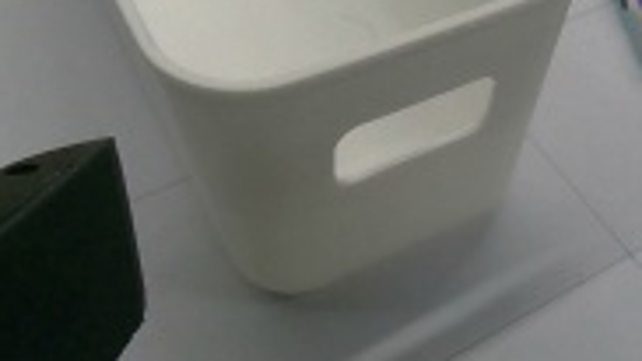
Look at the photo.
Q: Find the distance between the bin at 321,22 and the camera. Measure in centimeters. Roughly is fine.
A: 28 centimeters
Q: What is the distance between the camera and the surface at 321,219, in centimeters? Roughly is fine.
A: 18 centimeters
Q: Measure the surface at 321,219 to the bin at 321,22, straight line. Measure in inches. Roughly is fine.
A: 5 inches
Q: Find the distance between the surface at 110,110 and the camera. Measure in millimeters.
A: 263 millimeters
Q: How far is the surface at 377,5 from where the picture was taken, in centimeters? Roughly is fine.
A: 28 centimeters
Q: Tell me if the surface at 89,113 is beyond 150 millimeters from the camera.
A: yes
